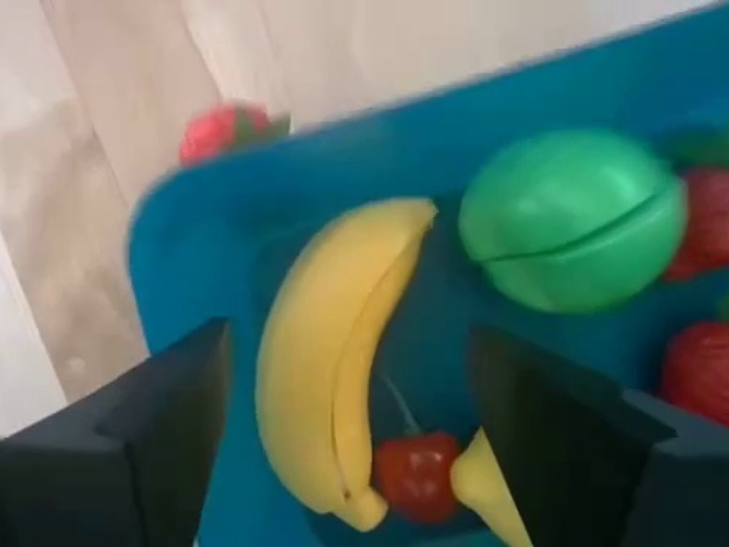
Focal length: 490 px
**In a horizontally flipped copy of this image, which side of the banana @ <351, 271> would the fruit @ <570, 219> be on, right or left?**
left

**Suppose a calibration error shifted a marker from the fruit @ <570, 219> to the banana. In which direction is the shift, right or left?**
left

